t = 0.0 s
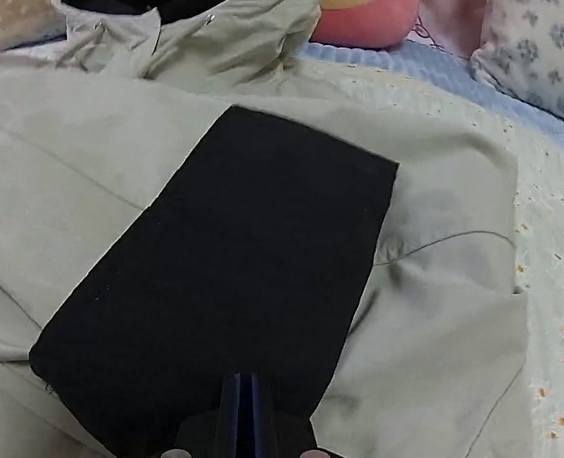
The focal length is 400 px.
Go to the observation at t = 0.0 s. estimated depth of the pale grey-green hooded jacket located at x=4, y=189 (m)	0.137
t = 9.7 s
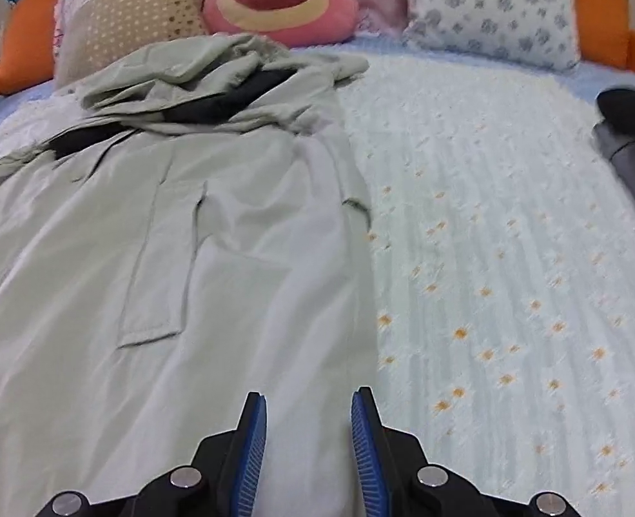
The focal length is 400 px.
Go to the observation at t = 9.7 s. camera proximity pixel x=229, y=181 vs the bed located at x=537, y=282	bed located at x=537, y=282
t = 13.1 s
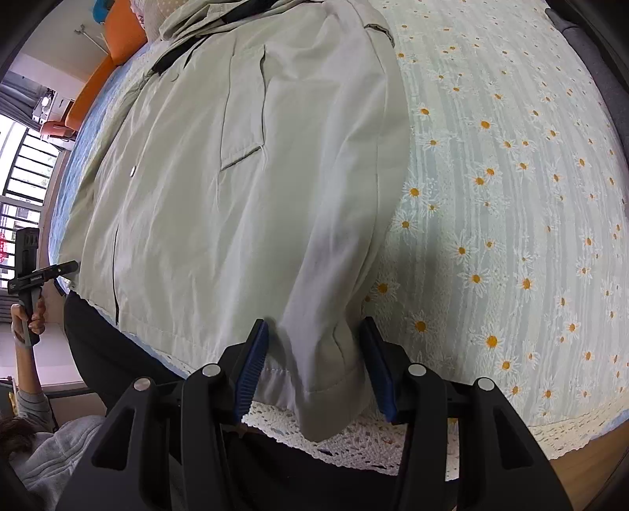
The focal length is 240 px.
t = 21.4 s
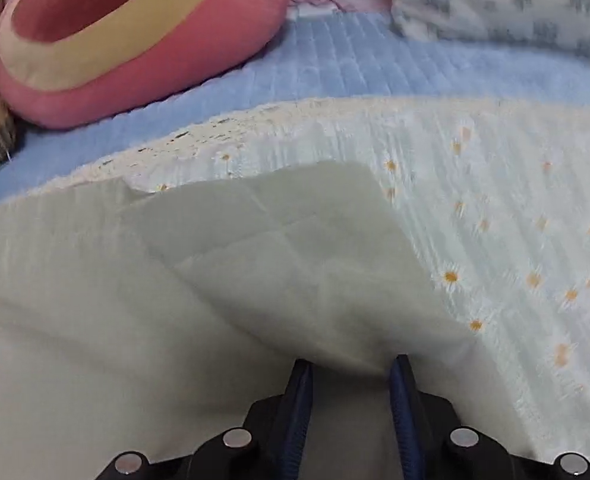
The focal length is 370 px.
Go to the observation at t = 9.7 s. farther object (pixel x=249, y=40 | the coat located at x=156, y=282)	pixel x=249, y=40
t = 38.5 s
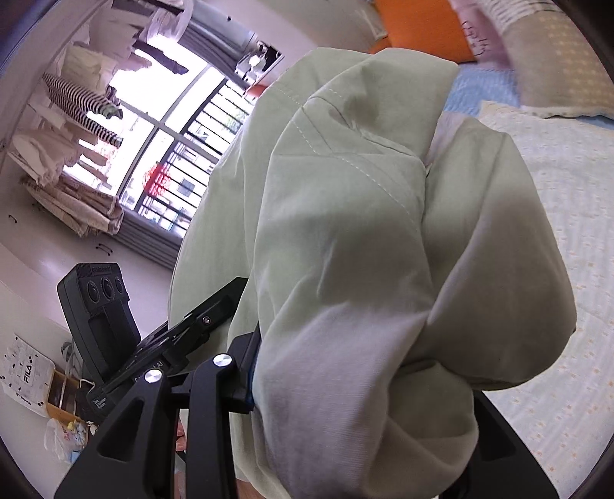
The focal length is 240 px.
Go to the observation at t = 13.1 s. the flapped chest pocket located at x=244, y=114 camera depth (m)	0.157
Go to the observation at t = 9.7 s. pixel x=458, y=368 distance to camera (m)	0.174
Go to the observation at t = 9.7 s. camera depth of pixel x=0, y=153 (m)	0.550
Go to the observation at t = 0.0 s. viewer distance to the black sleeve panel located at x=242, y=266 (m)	0.129
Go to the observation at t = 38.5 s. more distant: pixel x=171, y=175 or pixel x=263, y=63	pixel x=171, y=175
